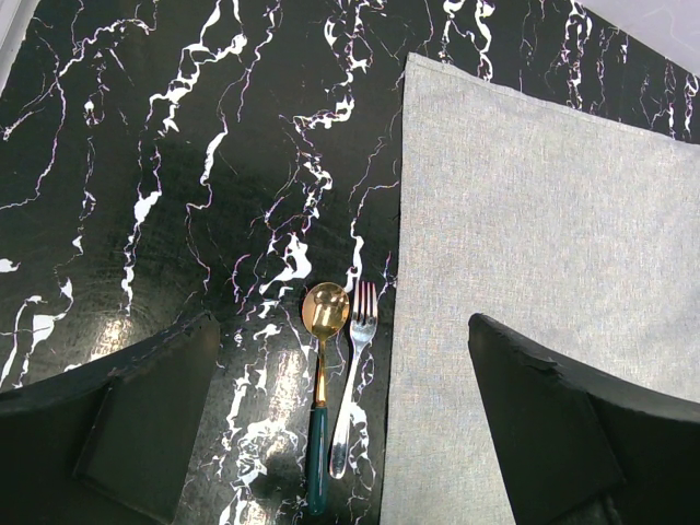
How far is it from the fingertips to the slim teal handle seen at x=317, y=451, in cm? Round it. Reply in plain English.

The gap between the jaw tips and the slim teal handle seen at x=317, y=451 is about 24 centimetres.

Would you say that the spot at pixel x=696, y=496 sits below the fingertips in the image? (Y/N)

Y.

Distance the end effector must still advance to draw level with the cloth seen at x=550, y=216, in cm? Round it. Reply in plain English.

The fingertips would draw level with the cloth seen at x=550, y=216 after a forward move of 27 centimetres.

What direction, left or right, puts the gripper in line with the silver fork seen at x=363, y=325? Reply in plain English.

Horizontally, the silver fork seen at x=363, y=325 is offset from the gripper to the right.

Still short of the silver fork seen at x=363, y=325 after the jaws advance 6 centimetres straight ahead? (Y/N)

Y.

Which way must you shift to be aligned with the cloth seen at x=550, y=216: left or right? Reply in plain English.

Horizontally, the cloth seen at x=550, y=216 is offset from the gripper to the right.

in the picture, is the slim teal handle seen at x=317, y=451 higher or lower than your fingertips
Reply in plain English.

The slim teal handle seen at x=317, y=451 is lower in the picture.

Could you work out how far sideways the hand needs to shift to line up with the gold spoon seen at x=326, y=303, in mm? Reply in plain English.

Measured sideways from the fingers, the position of the gold spoon seen at x=326, y=303 is 19 millimetres to the left.

